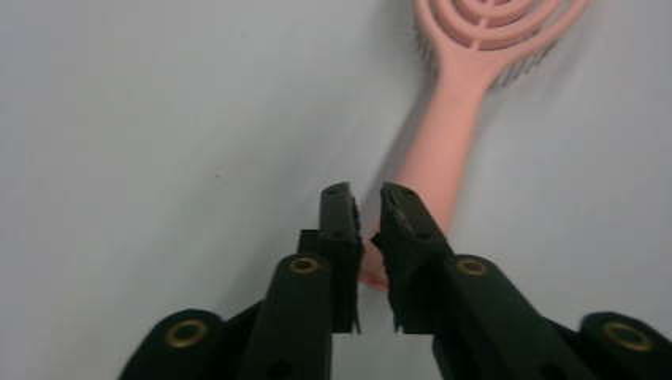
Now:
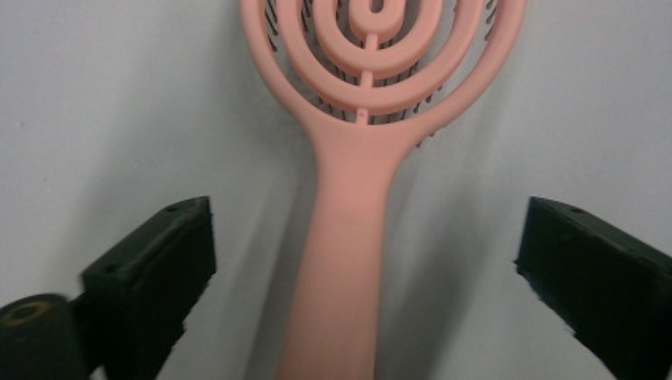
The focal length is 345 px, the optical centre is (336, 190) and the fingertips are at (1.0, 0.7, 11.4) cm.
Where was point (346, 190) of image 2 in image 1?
[457, 84]
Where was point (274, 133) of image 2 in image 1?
[404, 66]
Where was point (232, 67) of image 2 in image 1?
[382, 21]
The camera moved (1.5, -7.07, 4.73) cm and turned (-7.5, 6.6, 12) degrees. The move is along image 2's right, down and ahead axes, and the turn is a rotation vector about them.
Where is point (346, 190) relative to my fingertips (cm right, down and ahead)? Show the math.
Match in image 1: (457, 84)
Lens distortion: small
Corrected for the turn = (457, 84) rotated by (7.5, -6.6, -12) degrees = (390, 17)
Parallax in y = 17 - 190 = -173 px
Pixels from centre = 17 - 190 = -173 px
Depth = (focal length * move down - pixels from centre * move ahead) / parallax = (345 * (-7.07) - (-173) * 4.73) / (-173) = (-2439.15 - (-818.29)) / (-173) = -1620.86 / (-173) = 9.4 cm
Right of the camera = (x - centre x) * depth / focal length = (346 - 336) * 9.4 / 345 = 0.3 cm
Down from the camera = (y - centre y) * depth / focal length = (190 - 190) * 9.4 / 345 = 0.0 cm
From the fingertips = (right, down, depth) - fingertips = (0.3, 0.0, 9.4) - (1.0, 0.7, 11.4) = (-0.7, -0.7, -2.0) cm
Between the fingers? maybe
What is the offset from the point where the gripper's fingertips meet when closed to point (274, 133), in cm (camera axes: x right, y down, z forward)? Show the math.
Match in image 1: (404, 66)
Lens distortion: small
Corrected for the turn = (404, 66) rotated by (7.5, -6.6, -12) degrees = (333, 6)
Parallax in y = 6 - 133 = -127 px
Pixels from centre = 6 - 190 = -184 px
Depth = (focal length * move down - pixels from centre * move ahead) / parallax = (345 * (-7.07) - (-184) * 4.73) / (-127) = (-2439.15 - (-870.32)) / (-127) = -1568.83 / (-127) = 12.4 cm
Right of the camera = (x - centre x) * depth / focal length = (274 - 336) * 12.4 / 345 = -2.2 cm
Down from the camera = (y - centre y) * depth / focal length = (133 - 190) * 12.4 / 345 = -2.0 cm
From the fingertips = (right, down, depth) - fingertips = (-2.2, -2.0, 12.4) - (1.0, 0.7, 11.4) = (-3.2, -2.7, 1.0) cm
Between the fingers? no
